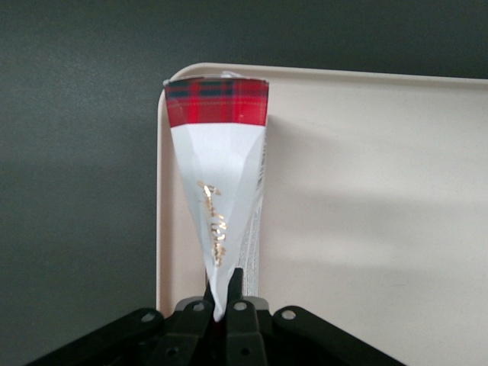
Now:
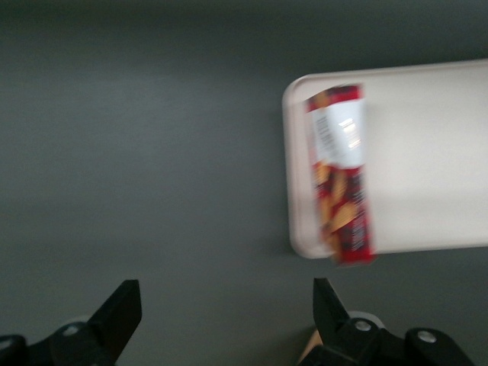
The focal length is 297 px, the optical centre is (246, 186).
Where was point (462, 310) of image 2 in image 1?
out of view
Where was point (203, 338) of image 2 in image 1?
out of view
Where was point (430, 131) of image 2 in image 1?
[422, 202]
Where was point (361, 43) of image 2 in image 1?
[314, 19]
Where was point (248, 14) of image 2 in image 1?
out of view
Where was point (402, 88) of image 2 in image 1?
[382, 116]
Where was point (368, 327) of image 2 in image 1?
on the gripper
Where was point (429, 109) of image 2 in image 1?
[426, 162]
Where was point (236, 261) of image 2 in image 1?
out of view
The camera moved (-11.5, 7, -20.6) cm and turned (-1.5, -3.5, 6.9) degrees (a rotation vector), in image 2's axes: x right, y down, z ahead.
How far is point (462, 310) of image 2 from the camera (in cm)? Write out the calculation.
In image 1: out of view, so can't triangulate
Depth by eye ≈ 46.9 cm
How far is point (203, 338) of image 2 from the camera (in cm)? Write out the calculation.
In image 1: out of view, so can't triangulate
Depth by eye ≈ 48.9 cm
